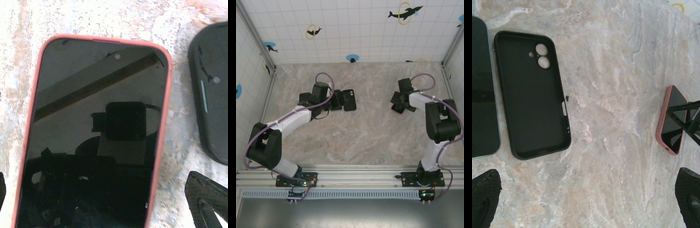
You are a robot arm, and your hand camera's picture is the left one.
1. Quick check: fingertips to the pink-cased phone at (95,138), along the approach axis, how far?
1.4 centimetres
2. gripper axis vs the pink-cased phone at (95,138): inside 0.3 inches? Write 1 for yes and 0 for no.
0
